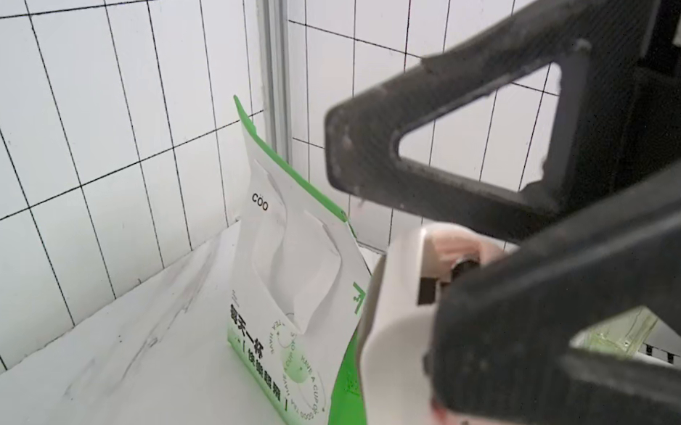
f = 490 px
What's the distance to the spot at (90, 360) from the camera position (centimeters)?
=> It's 55.6 cm away.
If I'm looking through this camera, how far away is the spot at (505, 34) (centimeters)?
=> It's 10.3 cm away.
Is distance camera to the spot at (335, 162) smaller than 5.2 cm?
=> No.
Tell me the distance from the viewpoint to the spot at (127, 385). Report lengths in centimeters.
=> Approximately 52.9 cm.
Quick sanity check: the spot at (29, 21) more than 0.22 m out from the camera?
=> Yes.
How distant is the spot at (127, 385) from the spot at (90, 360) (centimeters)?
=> Around 5.7 cm, point to point.
